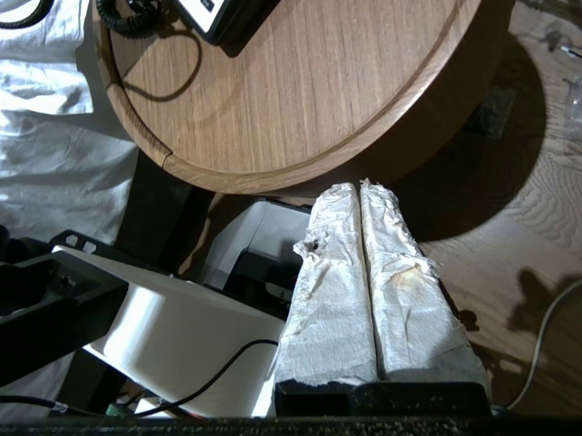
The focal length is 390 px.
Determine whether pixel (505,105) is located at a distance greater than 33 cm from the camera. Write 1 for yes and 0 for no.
1
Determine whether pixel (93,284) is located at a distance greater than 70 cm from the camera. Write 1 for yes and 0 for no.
0
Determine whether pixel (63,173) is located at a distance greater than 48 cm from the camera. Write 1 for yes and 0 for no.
1
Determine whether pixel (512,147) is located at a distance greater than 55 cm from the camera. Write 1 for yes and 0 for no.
1
